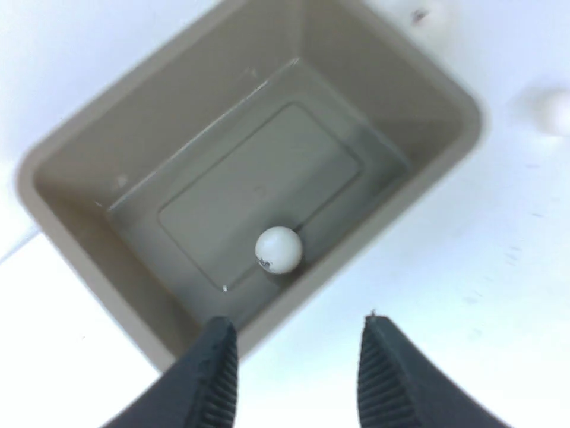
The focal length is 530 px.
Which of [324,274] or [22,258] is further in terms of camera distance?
[22,258]

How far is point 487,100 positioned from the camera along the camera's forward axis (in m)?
0.516

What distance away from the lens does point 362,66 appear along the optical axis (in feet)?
1.538

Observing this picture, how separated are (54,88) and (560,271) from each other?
43.2cm

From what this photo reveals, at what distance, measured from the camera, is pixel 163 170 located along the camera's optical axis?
0.508 metres

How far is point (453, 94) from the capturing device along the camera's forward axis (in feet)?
1.353

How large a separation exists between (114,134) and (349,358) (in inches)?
10.59

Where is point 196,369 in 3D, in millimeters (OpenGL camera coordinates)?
(-15, -26, -89)

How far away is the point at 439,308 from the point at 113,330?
28.1cm

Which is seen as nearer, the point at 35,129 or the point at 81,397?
the point at 35,129

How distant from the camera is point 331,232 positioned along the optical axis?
18.91 inches

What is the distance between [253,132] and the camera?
516 millimetres

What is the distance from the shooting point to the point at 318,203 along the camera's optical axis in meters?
0.490

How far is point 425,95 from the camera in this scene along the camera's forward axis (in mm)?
428

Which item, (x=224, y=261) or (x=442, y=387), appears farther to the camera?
(x=224, y=261)

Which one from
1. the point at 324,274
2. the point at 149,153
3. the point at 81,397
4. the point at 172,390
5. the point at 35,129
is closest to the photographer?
the point at 172,390

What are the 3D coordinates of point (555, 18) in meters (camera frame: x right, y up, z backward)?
(0.271, 0.196, -0.542)

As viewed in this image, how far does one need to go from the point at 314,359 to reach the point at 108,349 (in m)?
0.176

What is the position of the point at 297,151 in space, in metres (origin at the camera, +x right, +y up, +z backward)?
(0.012, 0.059, -0.508)

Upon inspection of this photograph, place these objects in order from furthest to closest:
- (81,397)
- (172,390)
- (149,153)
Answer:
(149,153) → (81,397) → (172,390)

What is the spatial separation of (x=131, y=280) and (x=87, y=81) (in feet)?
0.512

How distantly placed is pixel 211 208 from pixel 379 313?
17.8 centimetres

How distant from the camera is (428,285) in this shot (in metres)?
0.463
